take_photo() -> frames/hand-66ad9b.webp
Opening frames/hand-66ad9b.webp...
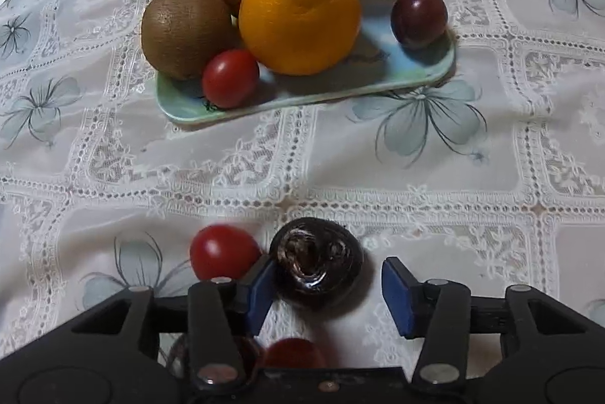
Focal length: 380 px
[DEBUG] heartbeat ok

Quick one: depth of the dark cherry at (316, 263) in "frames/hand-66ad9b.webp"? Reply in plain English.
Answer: By my estimate, the dark cherry at (316, 263) in "frames/hand-66ad9b.webp" is 5.8 inches from the camera.
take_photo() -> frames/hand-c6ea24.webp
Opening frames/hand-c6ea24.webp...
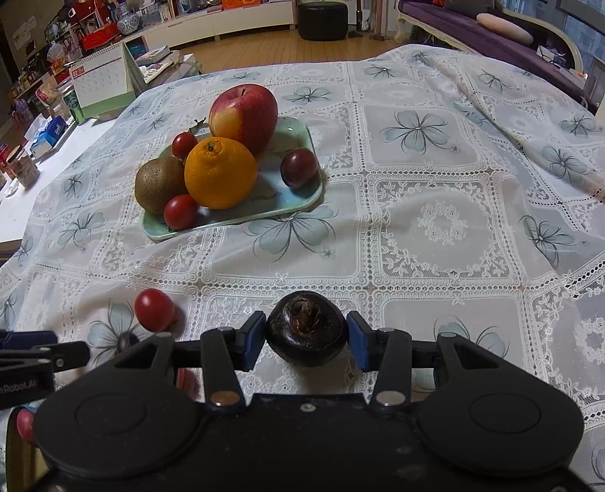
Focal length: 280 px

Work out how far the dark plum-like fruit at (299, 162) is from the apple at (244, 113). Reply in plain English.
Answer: In the real scene, the dark plum-like fruit at (299, 162) and the apple at (244, 113) are separated by 2.9 inches, point to point.
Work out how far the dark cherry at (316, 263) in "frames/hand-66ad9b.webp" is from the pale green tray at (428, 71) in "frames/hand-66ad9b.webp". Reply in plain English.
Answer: The real-world distance between the dark cherry at (316, 263) in "frames/hand-66ad9b.webp" and the pale green tray at (428, 71) in "frames/hand-66ad9b.webp" is approximately 5.6 inches.
